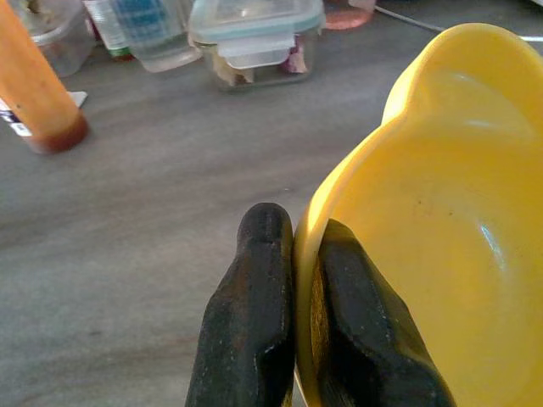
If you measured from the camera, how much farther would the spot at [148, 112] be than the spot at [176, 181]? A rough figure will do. approximately 64 millimeters
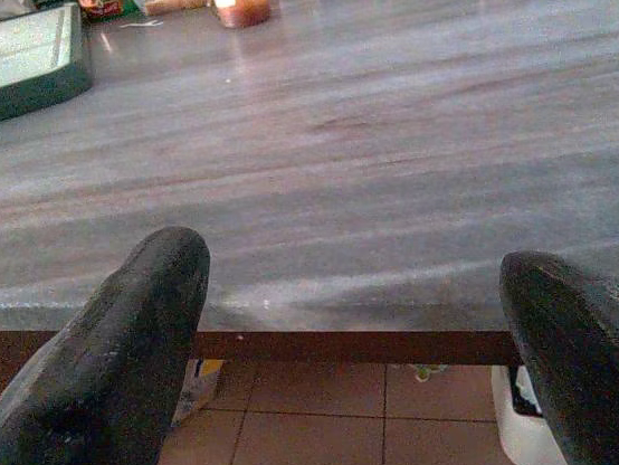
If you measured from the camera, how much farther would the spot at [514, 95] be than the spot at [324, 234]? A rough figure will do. approximately 56 millimeters
